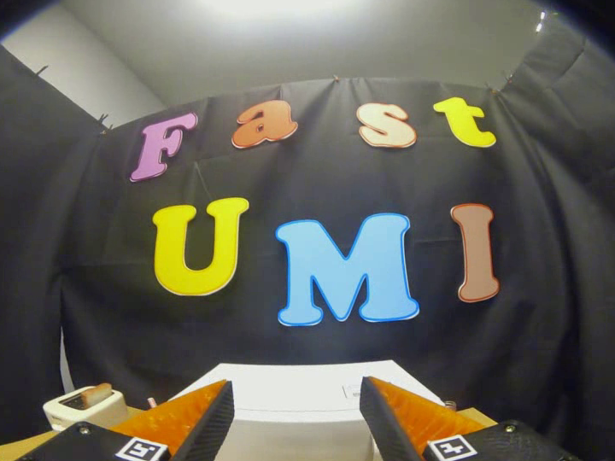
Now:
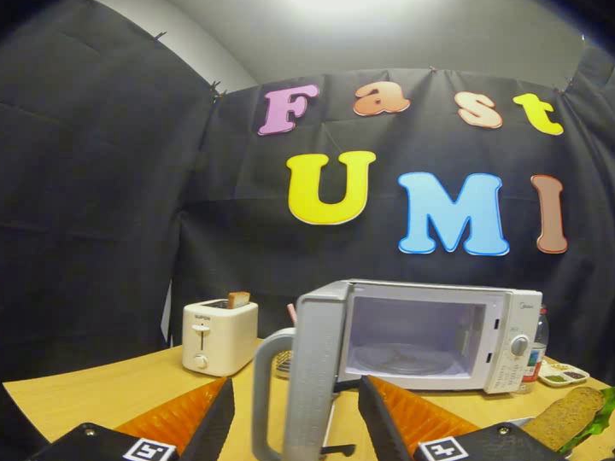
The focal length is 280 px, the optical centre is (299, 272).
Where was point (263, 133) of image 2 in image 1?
[135, 179]
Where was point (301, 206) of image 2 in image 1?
[166, 273]
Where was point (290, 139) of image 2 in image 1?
[162, 185]
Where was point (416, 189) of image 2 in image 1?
[297, 245]
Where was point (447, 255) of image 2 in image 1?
[338, 325]
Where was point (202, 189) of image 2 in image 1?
[76, 251]
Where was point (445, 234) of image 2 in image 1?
[334, 299]
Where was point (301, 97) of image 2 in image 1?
[178, 131]
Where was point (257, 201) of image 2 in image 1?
[125, 267]
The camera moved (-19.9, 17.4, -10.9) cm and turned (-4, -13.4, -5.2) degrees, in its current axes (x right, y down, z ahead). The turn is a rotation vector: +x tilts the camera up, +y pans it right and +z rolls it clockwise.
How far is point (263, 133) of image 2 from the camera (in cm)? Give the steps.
Same point in image 1: (135, 179)
Lens distortion: too large to triangulate
Depth by eye ≈ 102.4 cm
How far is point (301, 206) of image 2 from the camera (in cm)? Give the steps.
Same point in image 1: (166, 273)
Lens distortion: too large to triangulate
Depth by eye ≈ 91.3 cm
